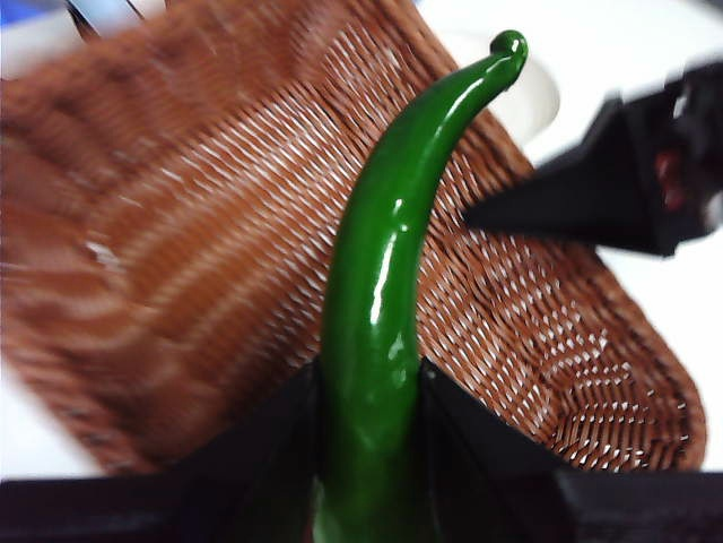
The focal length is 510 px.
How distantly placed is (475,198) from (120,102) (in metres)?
0.17

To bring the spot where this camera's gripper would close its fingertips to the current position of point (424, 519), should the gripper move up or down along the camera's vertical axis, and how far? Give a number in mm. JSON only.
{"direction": "down", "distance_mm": 26}

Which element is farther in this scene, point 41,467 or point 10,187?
point 41,467

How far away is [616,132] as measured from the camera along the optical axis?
20.1 centimetres

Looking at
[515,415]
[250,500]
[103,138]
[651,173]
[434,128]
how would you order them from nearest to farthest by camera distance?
[250,500]
[434,128]
[651,173]
[103,138]
[515,415]

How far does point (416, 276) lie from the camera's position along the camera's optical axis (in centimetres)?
12.1

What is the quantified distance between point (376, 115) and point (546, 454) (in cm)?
22.6

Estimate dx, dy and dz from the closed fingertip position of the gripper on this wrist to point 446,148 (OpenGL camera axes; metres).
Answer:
(0.020, 0.059, -0.002)

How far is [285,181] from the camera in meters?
0.27

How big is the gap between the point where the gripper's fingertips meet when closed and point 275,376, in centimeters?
12.0

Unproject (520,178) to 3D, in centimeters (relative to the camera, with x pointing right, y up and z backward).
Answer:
(7.0, 4.4, -24.1)

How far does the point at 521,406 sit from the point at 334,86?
20.0 centimetres

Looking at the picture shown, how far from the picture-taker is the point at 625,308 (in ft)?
0.83

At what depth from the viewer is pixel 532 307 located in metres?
0.28

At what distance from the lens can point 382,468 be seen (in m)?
0.11

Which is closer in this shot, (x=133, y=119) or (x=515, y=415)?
(x=133, y=119)

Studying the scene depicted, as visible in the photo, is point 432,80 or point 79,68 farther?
point 432,80

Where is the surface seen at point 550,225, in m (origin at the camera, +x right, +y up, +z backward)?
(0.081, 0.021, -0.230)

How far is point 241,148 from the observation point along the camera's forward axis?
26.1 centimetres

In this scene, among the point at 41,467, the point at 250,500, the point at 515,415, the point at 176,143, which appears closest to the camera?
the point at 250,500

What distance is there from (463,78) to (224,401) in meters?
0.17

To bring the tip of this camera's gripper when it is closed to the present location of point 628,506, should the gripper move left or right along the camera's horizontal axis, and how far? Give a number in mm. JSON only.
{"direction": "right", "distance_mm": 27}

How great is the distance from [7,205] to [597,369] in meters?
0.29

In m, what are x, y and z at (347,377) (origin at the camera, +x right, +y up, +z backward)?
(-0.005, -0.023, -0.111)

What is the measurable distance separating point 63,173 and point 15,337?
0.235 ft

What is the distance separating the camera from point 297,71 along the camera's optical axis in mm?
274

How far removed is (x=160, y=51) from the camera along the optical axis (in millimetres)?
213
